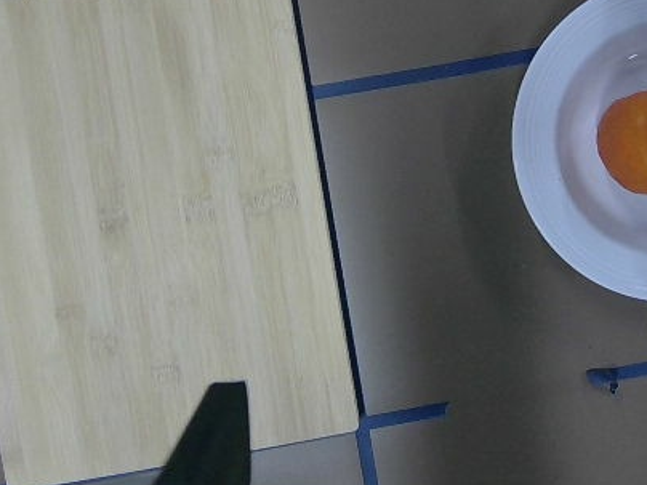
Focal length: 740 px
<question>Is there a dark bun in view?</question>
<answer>No</answer>
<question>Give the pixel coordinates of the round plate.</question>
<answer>(567, 210)</answer>
